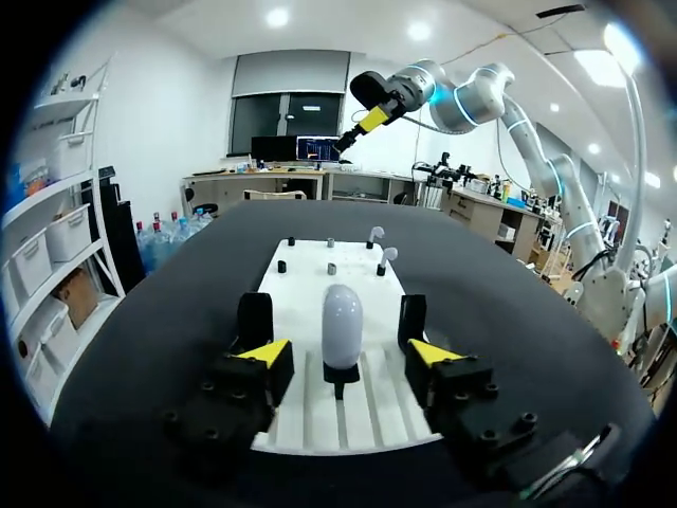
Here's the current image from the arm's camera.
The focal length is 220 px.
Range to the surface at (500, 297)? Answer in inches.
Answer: ~10.2 in.
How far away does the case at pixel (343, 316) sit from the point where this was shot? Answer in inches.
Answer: ~4.7 in.
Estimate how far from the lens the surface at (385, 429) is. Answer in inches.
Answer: ~4.1 in.
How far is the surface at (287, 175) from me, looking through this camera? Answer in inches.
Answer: ~80.1 in.
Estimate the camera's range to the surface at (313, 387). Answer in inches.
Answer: ~5.1 in.
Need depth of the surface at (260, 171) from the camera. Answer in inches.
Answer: ~79.3 in.
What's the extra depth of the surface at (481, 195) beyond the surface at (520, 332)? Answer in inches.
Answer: ~64.3 in.
